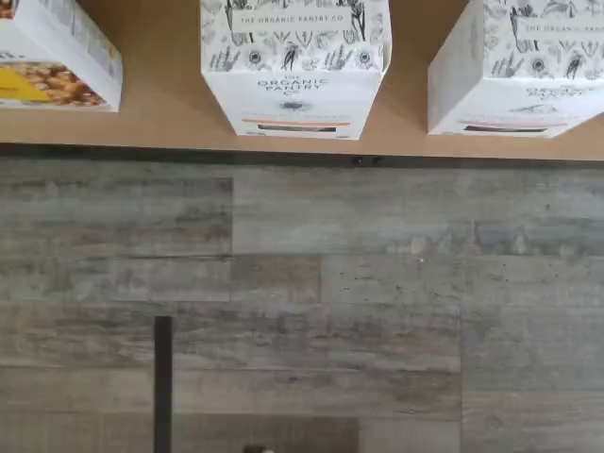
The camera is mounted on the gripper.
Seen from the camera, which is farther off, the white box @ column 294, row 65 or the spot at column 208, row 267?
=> The spot at column 208, row 267.
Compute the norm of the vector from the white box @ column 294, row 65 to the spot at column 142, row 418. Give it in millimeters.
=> ~424 mm.
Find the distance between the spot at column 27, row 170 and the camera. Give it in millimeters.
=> ~628 mm.
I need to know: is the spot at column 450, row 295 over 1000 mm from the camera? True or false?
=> False.
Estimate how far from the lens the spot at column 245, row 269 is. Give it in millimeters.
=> ~620 mm.
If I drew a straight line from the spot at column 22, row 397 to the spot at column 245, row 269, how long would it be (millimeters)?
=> ~275 mm.
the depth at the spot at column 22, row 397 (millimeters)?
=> ~614 mm.
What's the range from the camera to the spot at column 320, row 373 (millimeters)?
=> ~612 mm.
